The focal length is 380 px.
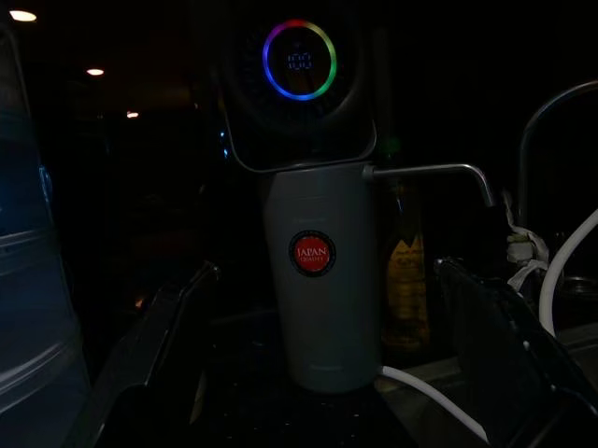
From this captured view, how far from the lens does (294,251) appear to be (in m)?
0.39

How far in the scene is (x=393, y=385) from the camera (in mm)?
451

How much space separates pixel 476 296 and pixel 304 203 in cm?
29.5

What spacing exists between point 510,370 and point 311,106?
1.084ft

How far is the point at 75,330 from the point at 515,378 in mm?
393

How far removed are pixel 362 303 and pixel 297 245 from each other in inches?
3.80

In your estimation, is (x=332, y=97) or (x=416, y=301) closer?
(x=332, y=97)

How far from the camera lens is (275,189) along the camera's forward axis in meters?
0.39

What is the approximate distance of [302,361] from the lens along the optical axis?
420mm

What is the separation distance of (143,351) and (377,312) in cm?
39.3

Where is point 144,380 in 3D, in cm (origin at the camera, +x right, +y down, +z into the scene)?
(-2.7, 2.8, 6.5)

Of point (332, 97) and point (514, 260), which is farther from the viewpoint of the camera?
point (514, 260)

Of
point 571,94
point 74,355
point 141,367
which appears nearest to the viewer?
point 141,367

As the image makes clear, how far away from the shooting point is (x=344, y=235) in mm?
386

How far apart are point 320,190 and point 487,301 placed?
296 mm

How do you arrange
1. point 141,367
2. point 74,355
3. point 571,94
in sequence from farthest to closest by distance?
point 571,94 > point 74,355 > point 141,367

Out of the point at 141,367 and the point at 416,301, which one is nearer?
the point at 141,367

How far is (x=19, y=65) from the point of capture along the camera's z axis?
353 millimetres

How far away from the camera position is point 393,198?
0.46 metres

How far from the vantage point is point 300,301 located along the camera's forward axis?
400mm

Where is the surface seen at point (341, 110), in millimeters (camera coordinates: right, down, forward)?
(38, -104, 381)

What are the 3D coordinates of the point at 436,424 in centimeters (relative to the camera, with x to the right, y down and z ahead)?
(15.0, 23.4, 42.5)

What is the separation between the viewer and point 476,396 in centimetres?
8.5
